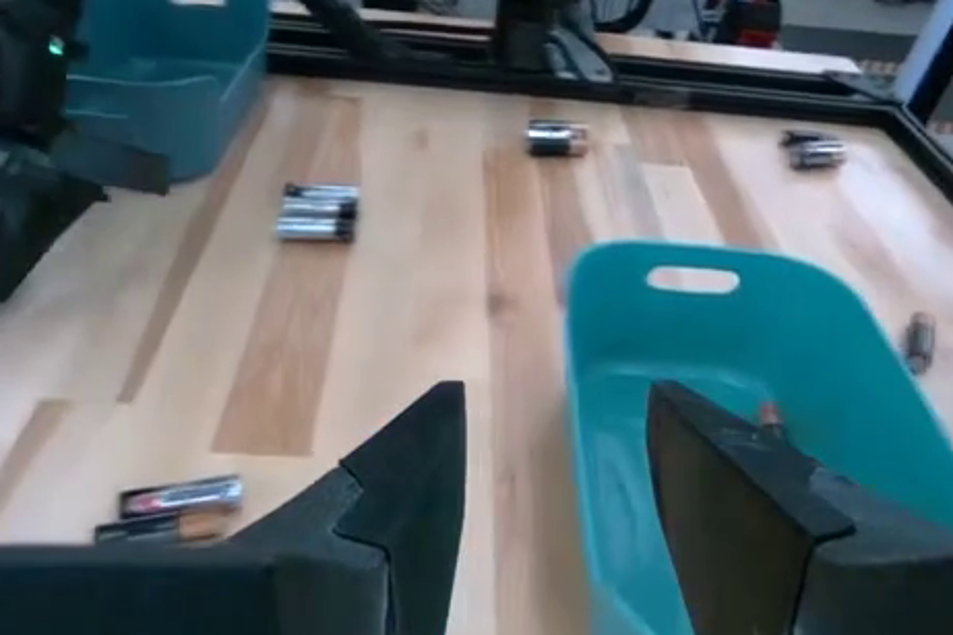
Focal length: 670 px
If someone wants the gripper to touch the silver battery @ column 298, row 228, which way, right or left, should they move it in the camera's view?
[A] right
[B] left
B
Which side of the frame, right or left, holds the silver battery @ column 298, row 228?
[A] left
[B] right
A
